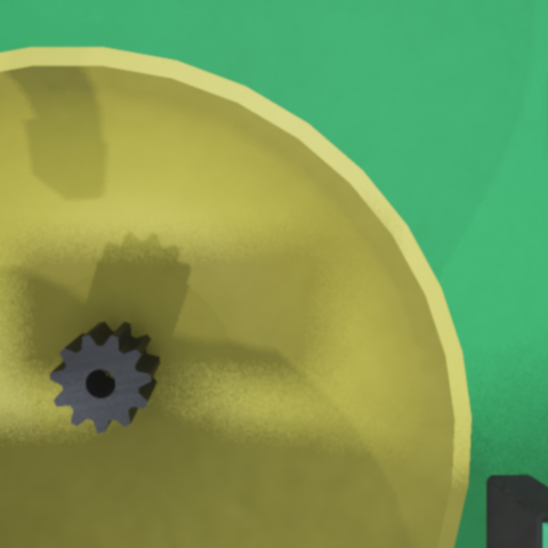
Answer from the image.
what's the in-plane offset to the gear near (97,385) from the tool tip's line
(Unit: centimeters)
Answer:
Shift it 2.9 cm left and 2.1 cm up.
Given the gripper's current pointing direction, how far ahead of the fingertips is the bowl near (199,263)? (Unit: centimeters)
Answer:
The bowl near (199,263) is 4.5 cm ahead.
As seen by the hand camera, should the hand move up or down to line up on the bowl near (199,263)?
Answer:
Up, toward the bowl near (199,263).
